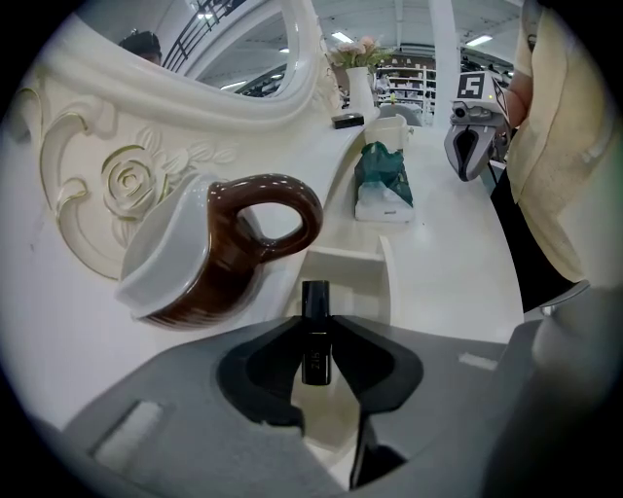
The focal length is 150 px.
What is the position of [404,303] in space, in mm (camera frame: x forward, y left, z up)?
(143, -102, -65)

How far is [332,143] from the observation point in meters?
0.223

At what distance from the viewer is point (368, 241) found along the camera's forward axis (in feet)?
0.653

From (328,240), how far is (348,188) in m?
0.131

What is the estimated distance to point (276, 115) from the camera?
18.7 centimetres

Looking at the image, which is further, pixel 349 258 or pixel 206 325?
pixel 349 258

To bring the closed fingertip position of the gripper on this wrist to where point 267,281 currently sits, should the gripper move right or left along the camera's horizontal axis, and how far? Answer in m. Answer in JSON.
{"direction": "left", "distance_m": 0.041}

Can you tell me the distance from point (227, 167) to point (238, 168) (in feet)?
0.054

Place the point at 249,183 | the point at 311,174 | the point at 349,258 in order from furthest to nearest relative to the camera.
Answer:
1. the point at 311,174
2. the point at 349,258
3. the point at 249,183

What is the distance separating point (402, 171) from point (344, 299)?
24.5 cm

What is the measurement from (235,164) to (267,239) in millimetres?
157

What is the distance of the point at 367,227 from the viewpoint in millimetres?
213

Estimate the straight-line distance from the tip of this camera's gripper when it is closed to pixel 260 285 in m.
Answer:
0.053

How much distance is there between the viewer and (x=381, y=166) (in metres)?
0.195

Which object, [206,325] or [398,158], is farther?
[398,158]

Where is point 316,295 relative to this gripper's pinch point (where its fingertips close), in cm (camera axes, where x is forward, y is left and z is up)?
(-0.2, 0.5, 1.6)

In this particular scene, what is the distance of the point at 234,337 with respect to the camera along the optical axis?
6.2 centimetres

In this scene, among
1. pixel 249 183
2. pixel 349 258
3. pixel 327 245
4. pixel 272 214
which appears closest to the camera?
pixel 249 183

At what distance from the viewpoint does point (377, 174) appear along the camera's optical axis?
16.7 centimetres

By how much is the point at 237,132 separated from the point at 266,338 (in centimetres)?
22.6

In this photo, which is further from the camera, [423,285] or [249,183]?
[423,285]

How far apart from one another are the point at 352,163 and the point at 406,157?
0.145 m

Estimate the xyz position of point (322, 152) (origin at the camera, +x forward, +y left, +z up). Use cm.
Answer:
(21.0, -1.4, 15.0)

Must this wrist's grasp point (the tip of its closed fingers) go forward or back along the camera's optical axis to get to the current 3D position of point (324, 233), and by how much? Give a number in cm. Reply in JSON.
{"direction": "forward", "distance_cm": 11.5}

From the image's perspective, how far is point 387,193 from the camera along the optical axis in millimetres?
174

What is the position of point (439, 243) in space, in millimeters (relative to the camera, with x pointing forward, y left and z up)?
(170, -177, 4)

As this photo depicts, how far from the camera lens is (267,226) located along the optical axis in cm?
13.7
